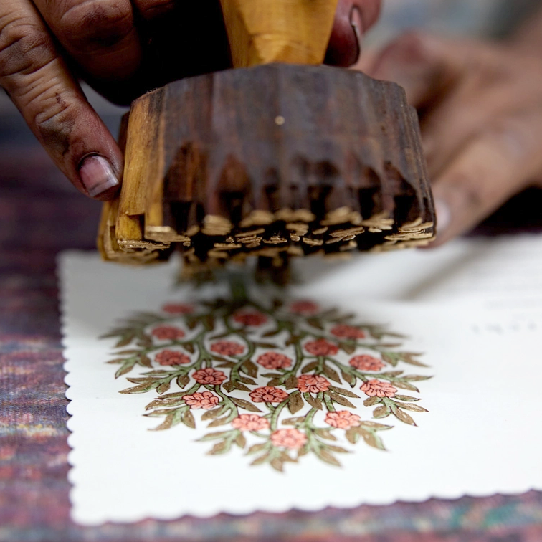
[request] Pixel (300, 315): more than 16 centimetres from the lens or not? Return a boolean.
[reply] True
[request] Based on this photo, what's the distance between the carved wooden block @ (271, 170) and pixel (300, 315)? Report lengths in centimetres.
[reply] 10.2 centimetres
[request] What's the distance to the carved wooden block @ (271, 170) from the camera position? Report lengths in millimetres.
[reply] 220 millimetres
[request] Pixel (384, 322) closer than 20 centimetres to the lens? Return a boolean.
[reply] False
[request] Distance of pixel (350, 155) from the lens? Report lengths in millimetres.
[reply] 224 millimetres
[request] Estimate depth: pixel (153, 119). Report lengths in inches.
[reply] 9.3 inches
